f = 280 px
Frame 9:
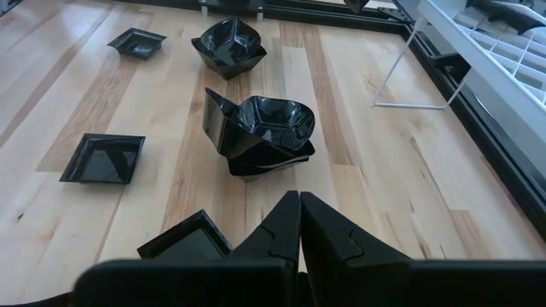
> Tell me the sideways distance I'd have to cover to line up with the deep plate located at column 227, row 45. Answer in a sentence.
To line the gripper up with the deep plate located at column 227, row 45, it needs to move 0.081 m left.
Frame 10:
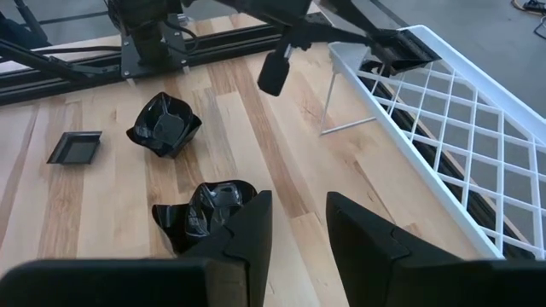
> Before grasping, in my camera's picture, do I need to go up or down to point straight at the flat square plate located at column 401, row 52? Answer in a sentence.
For the fingers to point right at the flat square plate located at column 401, row 52, the wrist-cam view says move up.
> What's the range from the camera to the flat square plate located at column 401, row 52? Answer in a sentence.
From where the picture was taken, the flat square plate located at column 401, row 52 is about 0.311 m away.
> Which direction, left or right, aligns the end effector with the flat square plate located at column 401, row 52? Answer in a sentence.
Measured against the claw, the flat square plate located at column 401, row 52 lies right.
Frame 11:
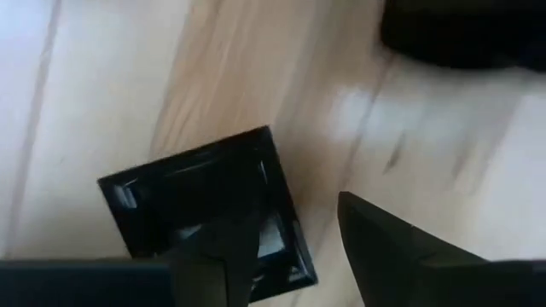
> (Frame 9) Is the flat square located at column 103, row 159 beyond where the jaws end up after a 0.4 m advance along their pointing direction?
No
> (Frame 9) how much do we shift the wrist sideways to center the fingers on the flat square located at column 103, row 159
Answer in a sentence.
Laterally, the flat square located at column 103, row 159 lies away from the gripper tips by 0.187 m left.
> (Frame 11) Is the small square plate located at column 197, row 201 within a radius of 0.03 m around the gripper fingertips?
No
